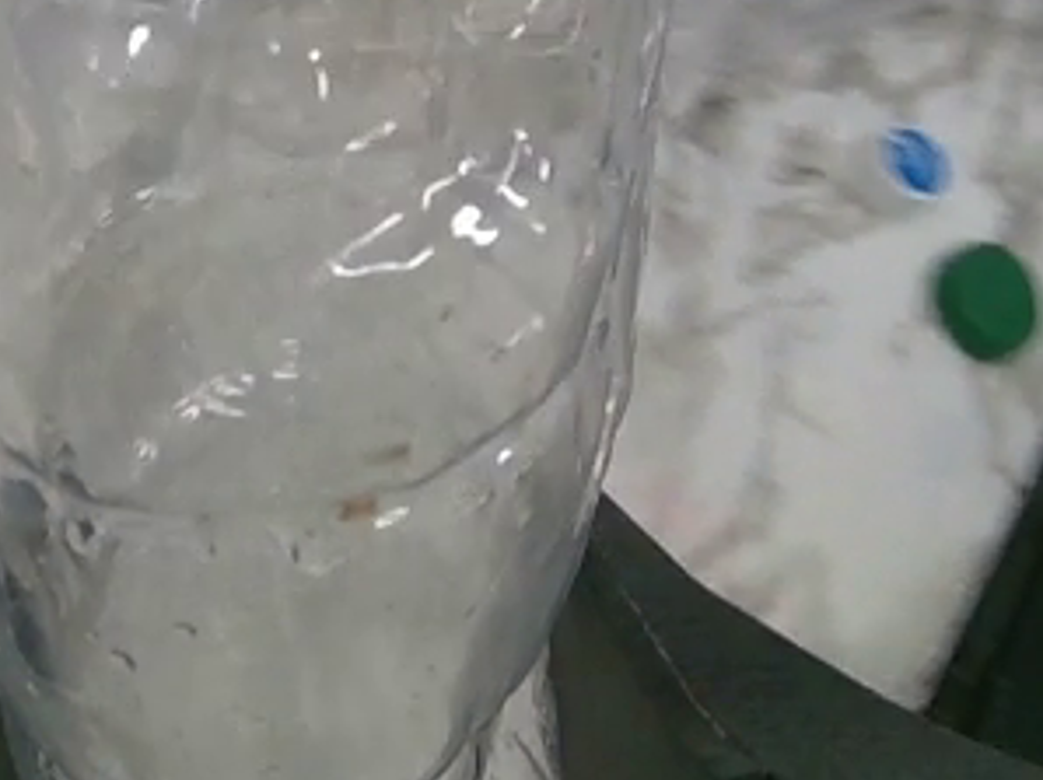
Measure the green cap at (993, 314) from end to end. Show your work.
Actual size ≈ 3.9 cm
Endpoints: (961, 249), (1014, 356)
Size in the image = √((1014 - 961)² + (356 - 249)²) = 119 px
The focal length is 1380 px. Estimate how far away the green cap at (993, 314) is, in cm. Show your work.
Distance from the camera = focal length × actual size / size in the image = 1380 × 3.9 / 119 = 45.2 cm
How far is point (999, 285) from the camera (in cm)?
45.8
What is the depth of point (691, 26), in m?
0.459
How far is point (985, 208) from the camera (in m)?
0.483
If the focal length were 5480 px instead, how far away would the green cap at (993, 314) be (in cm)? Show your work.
Distance from the camera = focal length × actual size / size in the image = 5480 × 3.9 / 119 = 179.6 cm
